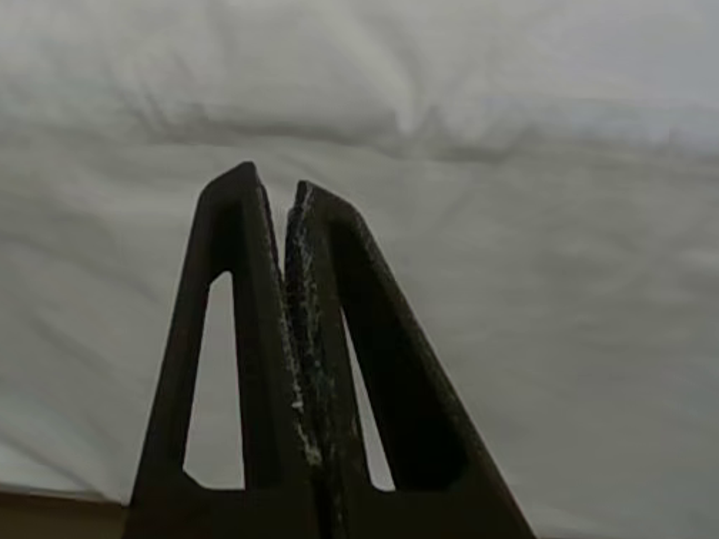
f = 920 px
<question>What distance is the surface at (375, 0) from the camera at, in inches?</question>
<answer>The camera is 14.5 inches from the surface at (375, 0).</answer>
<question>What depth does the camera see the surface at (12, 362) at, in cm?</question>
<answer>43.4 centimeters, roughly.</answer>
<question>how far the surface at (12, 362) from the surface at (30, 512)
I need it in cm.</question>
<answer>It comes to 40.7 centimeters.</answer>
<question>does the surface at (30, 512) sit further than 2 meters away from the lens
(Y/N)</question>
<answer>N</answer>
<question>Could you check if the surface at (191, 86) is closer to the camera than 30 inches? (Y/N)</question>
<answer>Y</answer>
